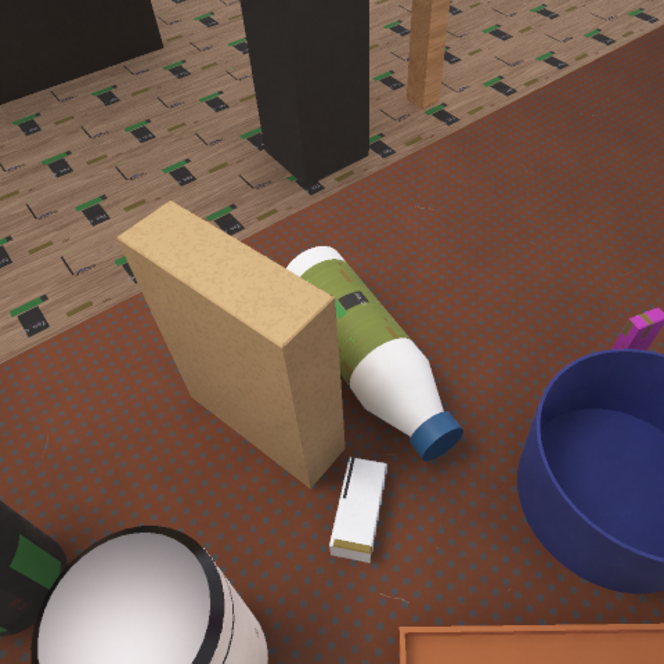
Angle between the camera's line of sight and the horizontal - 53 deg
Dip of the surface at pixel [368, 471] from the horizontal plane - 0 deg
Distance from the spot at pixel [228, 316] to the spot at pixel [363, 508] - 14 cm
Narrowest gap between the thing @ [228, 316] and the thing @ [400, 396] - 2 cm
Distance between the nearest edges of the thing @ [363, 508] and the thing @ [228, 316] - 1 cm
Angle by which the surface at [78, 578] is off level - 0 deg
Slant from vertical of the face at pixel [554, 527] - 3 deg
